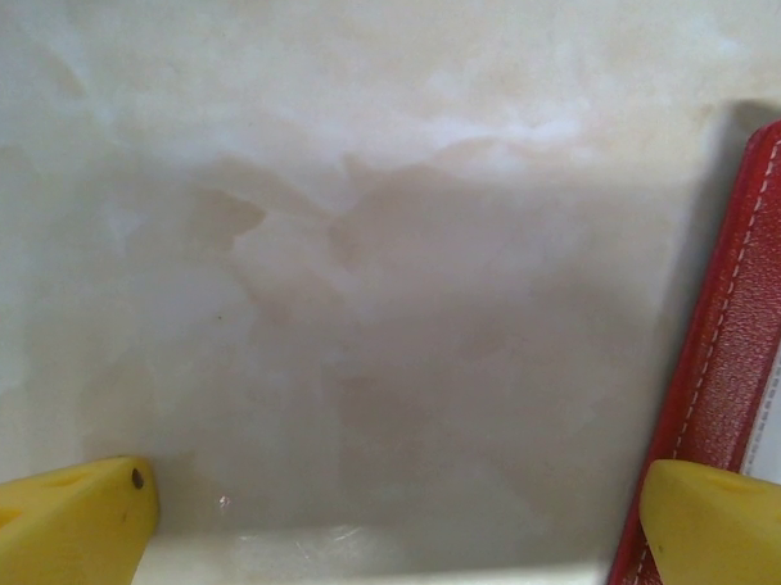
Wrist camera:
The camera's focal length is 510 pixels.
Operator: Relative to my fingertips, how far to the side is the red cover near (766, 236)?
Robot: 62 millimeters to the right.
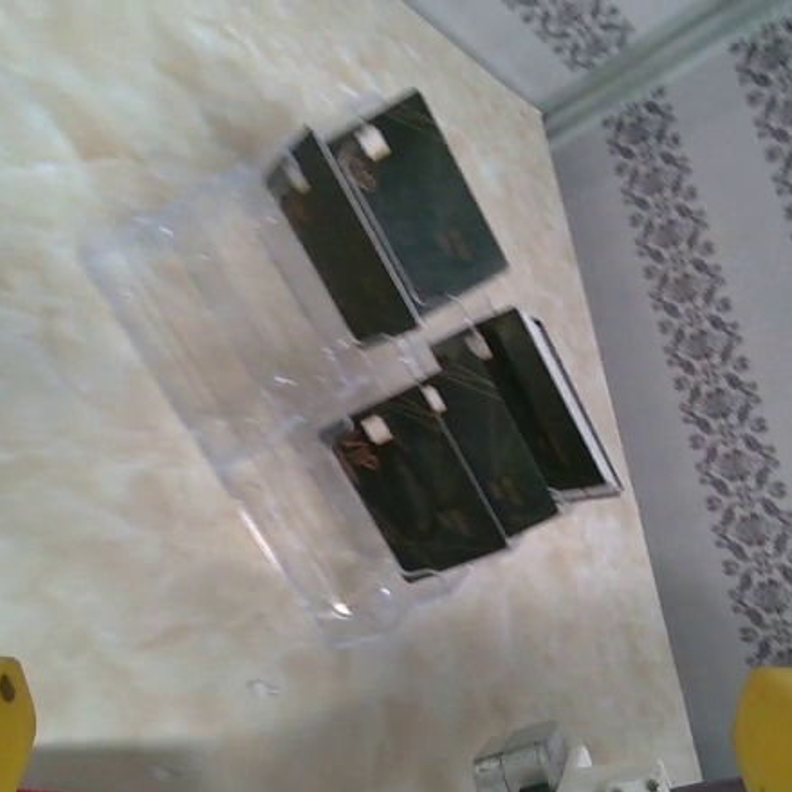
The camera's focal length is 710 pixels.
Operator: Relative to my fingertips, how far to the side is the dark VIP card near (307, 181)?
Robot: 34 millimeters to the left.
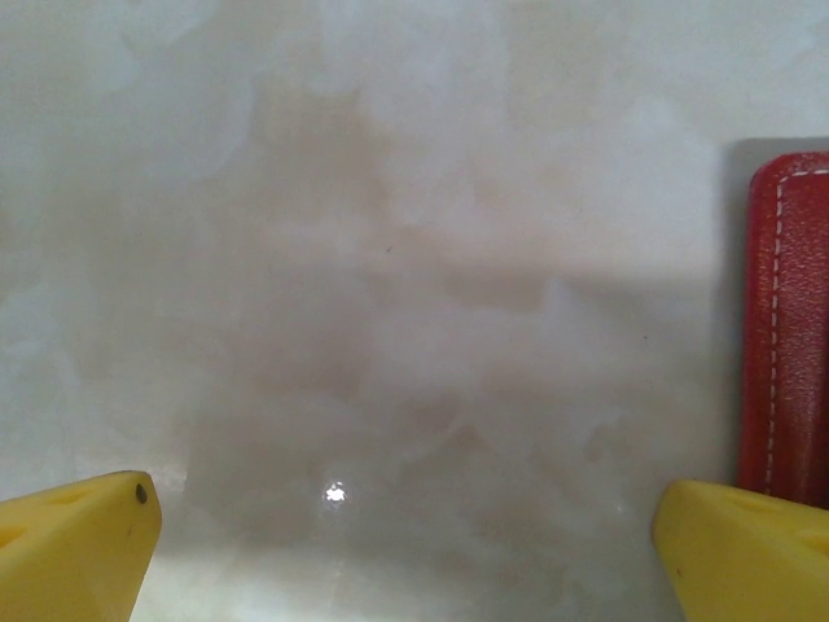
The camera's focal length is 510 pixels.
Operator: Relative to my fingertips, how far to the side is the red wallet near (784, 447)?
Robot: 64 millimeters to the right.
